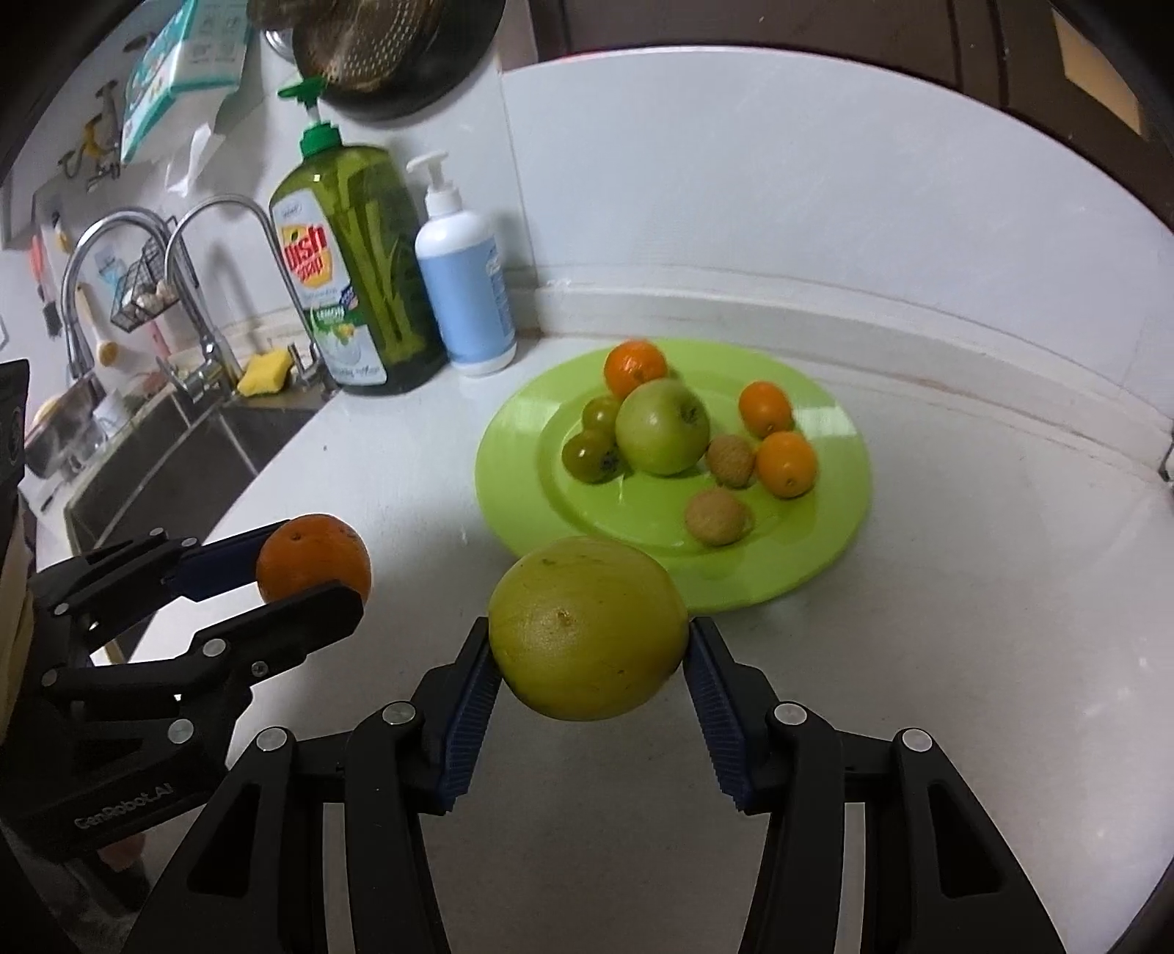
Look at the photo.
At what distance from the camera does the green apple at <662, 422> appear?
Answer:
0.218 m.
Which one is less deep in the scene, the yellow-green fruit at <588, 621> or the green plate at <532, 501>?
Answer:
The yellow-green fruit.
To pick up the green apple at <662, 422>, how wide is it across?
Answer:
0.048 m.
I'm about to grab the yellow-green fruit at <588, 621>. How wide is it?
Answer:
0.046 m.
